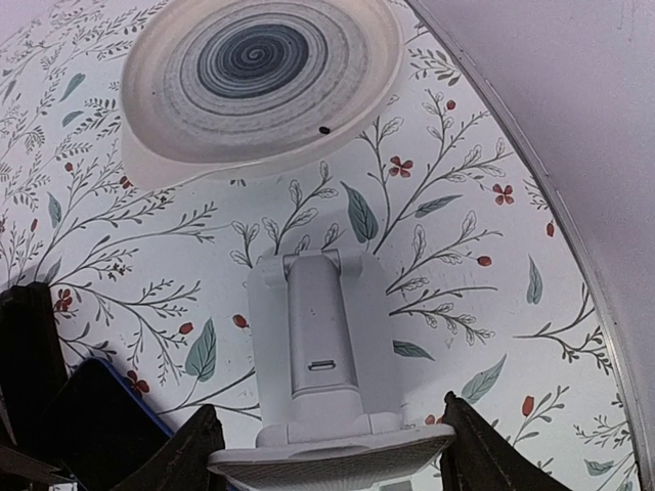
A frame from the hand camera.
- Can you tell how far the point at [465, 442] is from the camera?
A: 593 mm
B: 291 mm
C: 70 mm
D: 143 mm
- C: 70 mm
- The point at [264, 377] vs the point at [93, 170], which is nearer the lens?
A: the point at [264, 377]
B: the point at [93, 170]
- A: the point at [264, 377]
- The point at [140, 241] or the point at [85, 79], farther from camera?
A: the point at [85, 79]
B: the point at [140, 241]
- A: the point at [85, 79]
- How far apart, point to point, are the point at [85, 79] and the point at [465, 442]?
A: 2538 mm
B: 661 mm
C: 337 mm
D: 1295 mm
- C: 337 mm
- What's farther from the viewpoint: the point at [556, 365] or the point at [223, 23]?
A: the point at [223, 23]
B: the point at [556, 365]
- A: the point at [223, 23]
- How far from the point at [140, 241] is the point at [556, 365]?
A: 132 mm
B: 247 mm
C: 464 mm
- B: 247 mm
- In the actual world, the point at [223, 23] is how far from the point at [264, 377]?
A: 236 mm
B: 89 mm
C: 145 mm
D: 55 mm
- A: 236 mm
